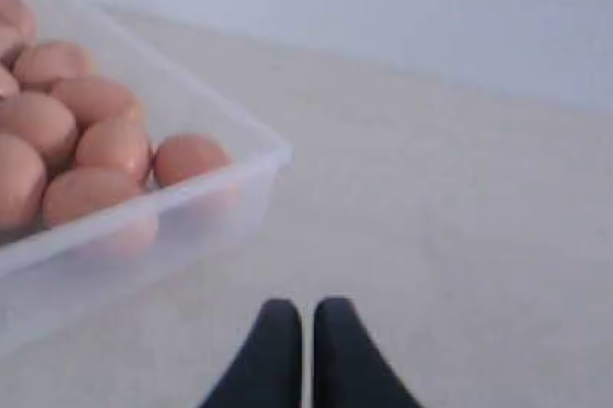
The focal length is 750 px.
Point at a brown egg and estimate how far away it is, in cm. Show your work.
Location: (2, 175)
Opposite edges: (2, 132), (2, 229)
Size in the image = 229 - 132 = 97 px
Physical size ~ 5.0 cm
Distance from the camera = focal length * physical size / size in the image = 750 * 5.0 / 97 = 38.7 cm
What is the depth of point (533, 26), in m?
0.652
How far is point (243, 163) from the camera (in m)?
0.395
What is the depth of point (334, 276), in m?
0.439
